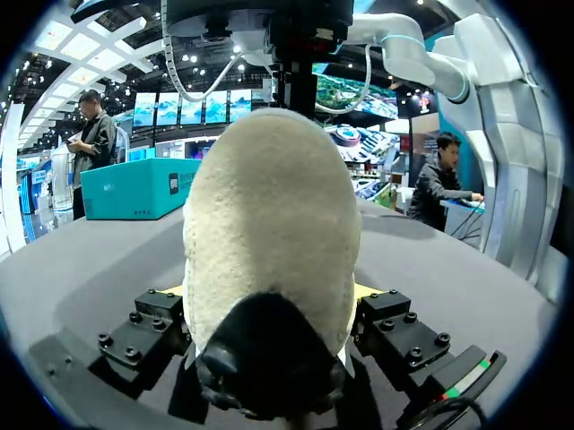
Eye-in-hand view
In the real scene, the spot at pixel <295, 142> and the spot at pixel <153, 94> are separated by 596.7 cm, point to point.
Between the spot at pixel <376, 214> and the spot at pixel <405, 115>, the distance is 497.6 cm.
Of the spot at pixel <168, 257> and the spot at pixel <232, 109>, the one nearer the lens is the spot at pixel <168, 257>.
